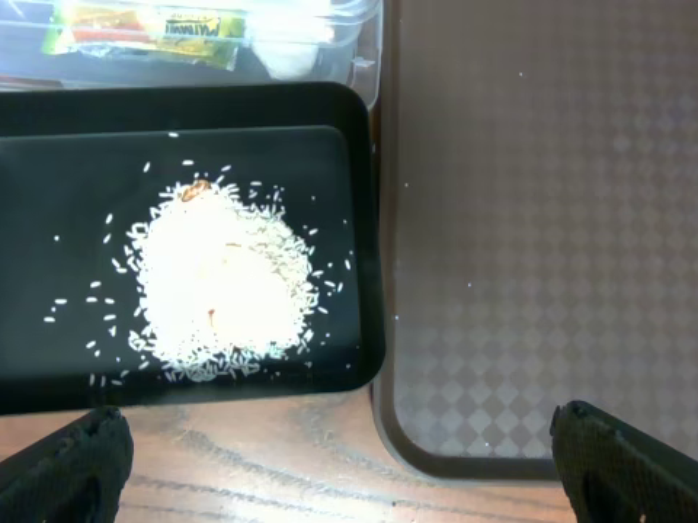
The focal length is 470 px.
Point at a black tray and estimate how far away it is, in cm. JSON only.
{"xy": [25, 160], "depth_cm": 31.1}
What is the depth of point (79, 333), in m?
0.293
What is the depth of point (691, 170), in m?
0.338
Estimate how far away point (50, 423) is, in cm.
28.6
